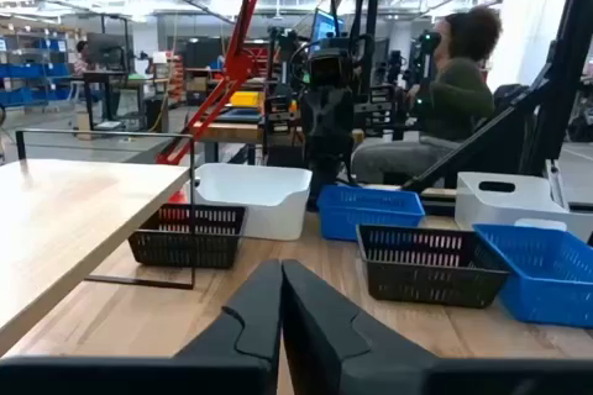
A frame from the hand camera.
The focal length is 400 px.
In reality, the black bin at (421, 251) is 146 millimetres wide.
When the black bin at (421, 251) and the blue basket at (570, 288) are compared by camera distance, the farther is the black bin.
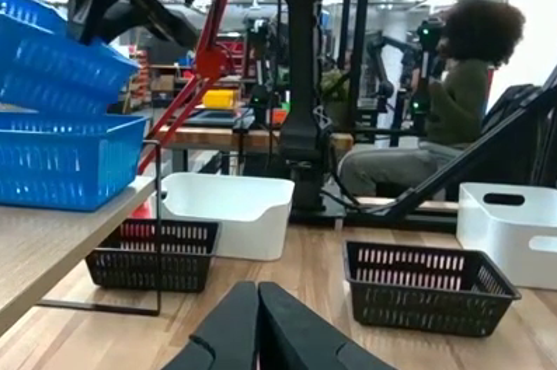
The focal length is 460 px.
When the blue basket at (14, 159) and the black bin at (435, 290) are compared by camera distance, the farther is the black bin.
